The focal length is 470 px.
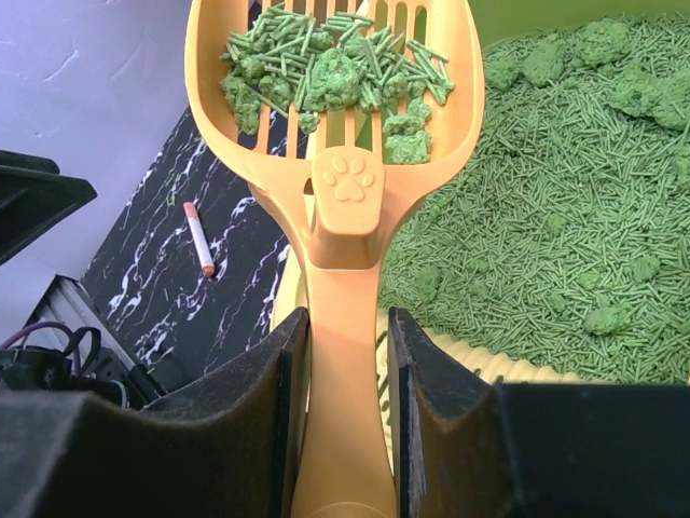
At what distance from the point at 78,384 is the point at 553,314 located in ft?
1.449

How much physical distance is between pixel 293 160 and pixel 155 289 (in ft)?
1.590

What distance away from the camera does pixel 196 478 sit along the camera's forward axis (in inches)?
2.06

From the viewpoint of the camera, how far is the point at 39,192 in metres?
0.281

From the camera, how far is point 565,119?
304 mm

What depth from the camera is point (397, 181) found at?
0.145 m

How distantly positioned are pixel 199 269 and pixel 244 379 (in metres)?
0.472

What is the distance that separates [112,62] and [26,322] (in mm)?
400

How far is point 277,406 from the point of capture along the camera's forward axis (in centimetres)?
8.8

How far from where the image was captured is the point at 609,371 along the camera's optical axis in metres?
0.252

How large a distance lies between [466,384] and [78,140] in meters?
0.740

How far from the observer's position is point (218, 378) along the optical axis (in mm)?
91

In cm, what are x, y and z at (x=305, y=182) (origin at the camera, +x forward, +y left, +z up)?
(13.9, 1.1, 2.2)

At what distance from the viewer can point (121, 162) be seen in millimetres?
725

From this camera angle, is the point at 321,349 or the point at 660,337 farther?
the point at 660,337

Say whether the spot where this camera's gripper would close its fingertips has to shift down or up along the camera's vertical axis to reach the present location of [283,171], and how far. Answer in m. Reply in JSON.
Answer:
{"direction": "up", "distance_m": 0.045}

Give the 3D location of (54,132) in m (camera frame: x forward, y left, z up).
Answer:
(0.656, 0.394, 0.172)

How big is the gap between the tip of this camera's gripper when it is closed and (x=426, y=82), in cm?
9.7

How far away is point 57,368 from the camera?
441 millimetres

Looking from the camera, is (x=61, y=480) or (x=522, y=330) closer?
(x=61, y=480)

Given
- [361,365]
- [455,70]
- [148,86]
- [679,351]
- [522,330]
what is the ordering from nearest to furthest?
1. [361,365]
2. [455,70]
3. [679,351]
4. [522,330]
5. [148,86]

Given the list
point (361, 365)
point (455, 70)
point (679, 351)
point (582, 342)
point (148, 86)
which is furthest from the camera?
point (148, 86)

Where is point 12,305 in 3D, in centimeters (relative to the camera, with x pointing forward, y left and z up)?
(69.7, 47.8, -6.8)

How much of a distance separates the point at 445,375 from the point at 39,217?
0.283 meters

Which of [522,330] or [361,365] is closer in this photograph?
[361,365]

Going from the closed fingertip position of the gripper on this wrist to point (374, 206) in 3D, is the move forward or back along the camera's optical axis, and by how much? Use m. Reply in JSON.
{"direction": "back", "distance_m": 0.029}

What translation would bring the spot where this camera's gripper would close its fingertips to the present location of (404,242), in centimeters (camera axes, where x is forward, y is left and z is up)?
(22.6, -4.7, 3.3)
